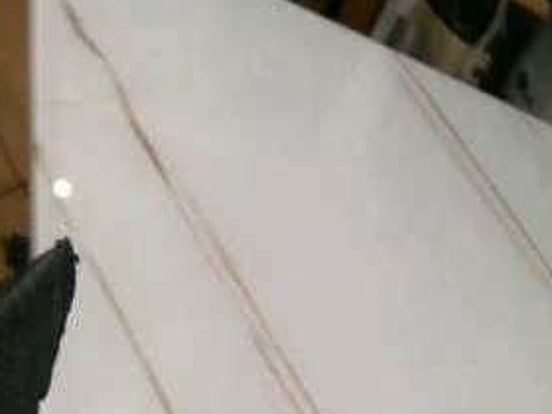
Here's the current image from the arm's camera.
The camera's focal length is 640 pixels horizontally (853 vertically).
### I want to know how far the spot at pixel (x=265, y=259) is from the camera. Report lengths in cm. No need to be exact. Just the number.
36

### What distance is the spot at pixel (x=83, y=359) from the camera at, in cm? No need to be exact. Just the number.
26

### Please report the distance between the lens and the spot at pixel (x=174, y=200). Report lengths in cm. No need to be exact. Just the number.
36

